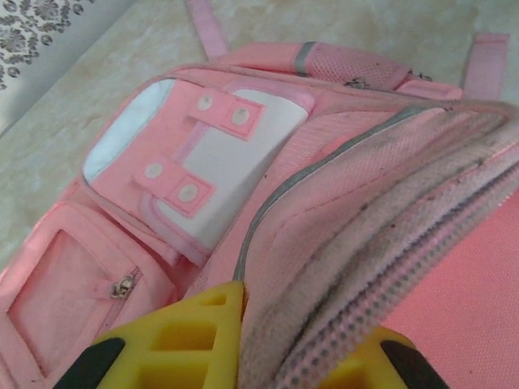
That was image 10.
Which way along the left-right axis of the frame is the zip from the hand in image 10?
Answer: right
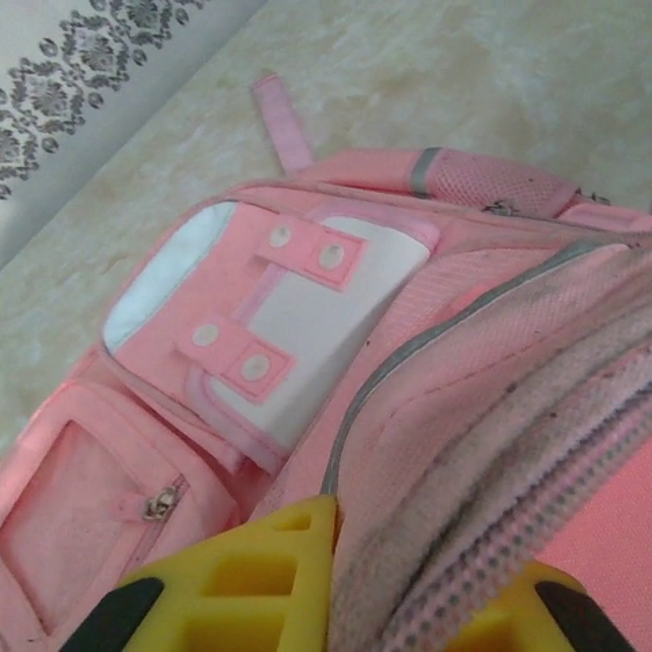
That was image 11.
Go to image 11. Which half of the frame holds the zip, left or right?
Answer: right
